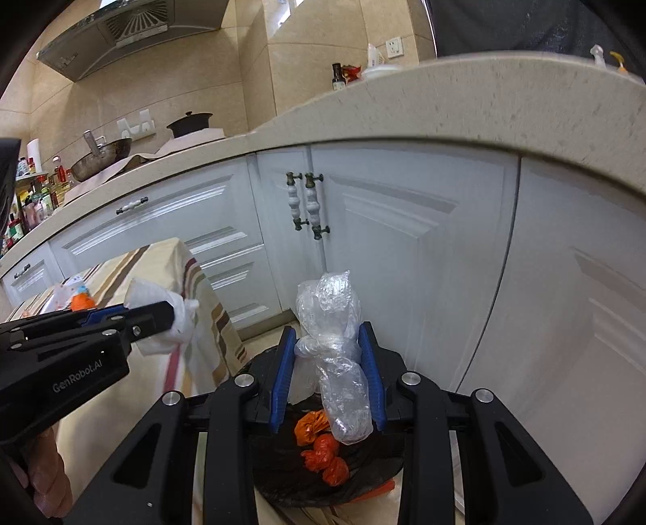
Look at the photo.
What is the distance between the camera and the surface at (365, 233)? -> I'd estimate 33.6 centimeters.
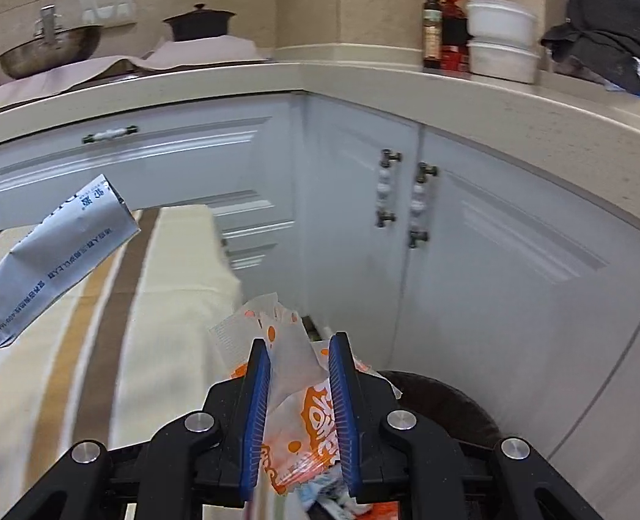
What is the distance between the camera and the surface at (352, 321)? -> I'd estimate 80.1 centimeters.
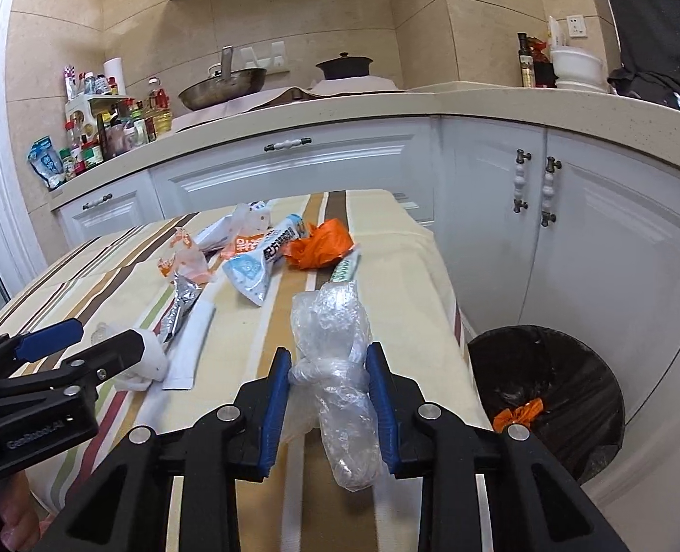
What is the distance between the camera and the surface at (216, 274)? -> I'd estimate 29.0 centimeters.
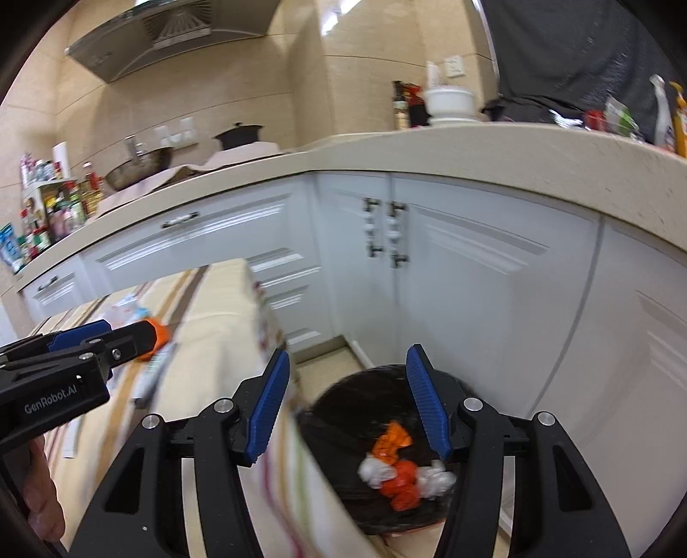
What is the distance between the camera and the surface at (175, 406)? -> I'd estimate 17.0 centimeters.
